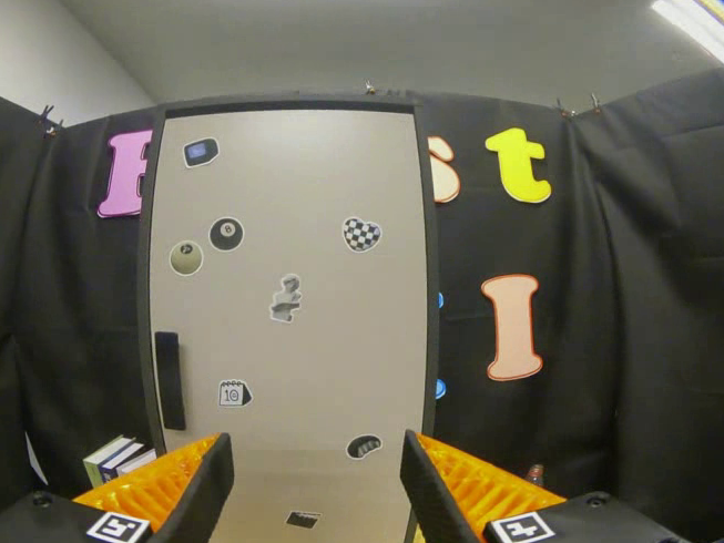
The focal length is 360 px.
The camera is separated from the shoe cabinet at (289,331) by 16 inches.
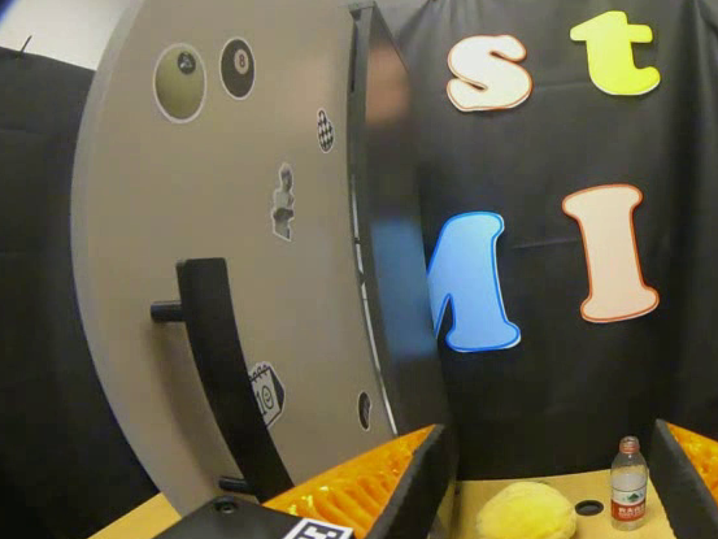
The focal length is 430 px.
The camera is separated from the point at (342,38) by 18 inches.
